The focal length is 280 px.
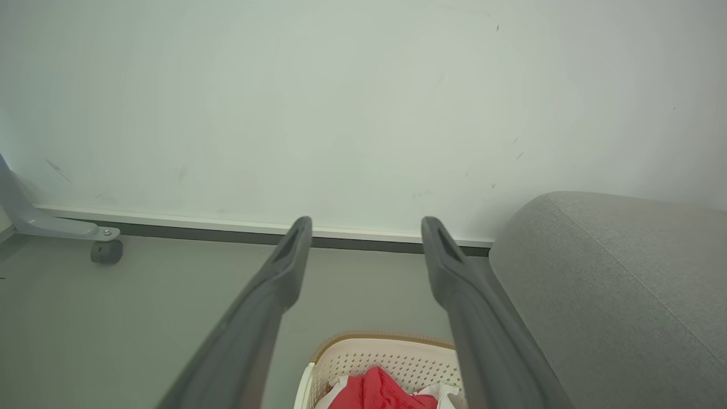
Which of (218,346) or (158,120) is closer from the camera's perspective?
(218,346)

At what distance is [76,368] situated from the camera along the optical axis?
437 millimetres

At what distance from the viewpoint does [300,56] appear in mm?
500

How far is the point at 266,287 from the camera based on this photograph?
79 mm

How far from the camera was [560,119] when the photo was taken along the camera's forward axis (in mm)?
630

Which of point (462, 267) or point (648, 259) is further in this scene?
point (648, 259)

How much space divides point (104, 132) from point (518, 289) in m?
0.920

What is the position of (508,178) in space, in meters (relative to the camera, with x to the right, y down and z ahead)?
(0.376, -0.103, 0.713)

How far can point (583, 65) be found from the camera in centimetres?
56.1

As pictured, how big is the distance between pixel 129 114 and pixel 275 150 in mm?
287

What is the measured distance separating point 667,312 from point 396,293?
19.30 inches

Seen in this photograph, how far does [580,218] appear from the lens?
0.514m

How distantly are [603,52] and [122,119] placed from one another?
0.997 meters

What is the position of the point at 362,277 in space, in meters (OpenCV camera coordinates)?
(-0.005, 0.157, 0.724)

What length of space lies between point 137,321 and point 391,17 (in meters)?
0.753

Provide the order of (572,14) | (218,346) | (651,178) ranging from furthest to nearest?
(651,178)
(572,14)
(218,346)

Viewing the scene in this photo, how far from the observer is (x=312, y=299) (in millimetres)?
644

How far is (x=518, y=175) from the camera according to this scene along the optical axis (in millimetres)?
711

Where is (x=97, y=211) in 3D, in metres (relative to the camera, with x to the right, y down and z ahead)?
(-0.636, -0.015, 0.624)

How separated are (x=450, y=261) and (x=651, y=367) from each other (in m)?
0.487

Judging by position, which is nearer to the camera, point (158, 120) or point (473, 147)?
point (158, 120)

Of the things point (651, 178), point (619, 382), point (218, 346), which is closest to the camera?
point (218, 346)

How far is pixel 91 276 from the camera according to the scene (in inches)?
22.47
